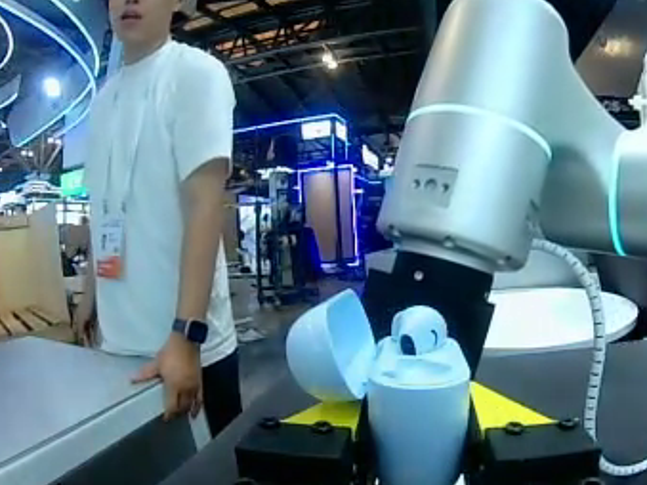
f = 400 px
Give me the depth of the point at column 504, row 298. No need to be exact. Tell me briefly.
The camera sees the point at column 504, row 298 at a depth of 1219 mm.
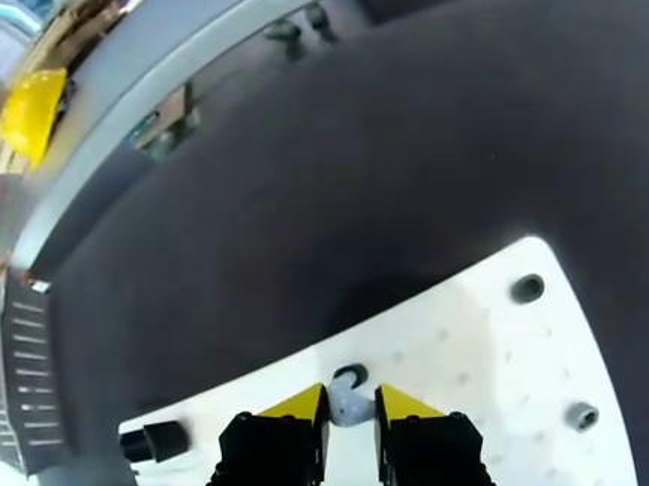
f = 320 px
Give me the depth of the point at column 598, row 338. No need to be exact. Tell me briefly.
The camera sees the point at column 598, row 338 at a depth of 93 mm.
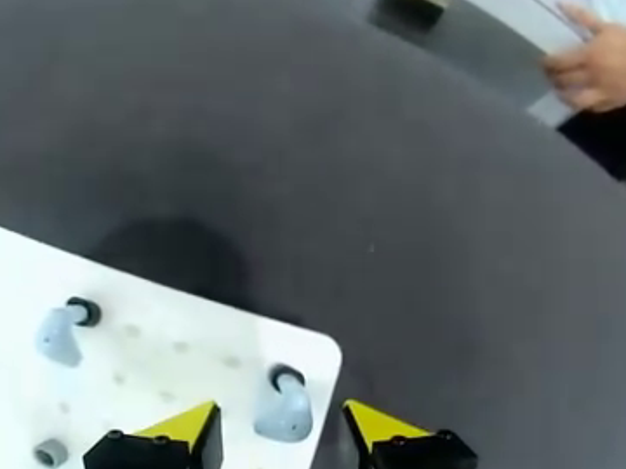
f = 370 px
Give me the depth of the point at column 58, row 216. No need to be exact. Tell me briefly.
The camera sees the point at column 58, row 216 at a depth of 130 mm.
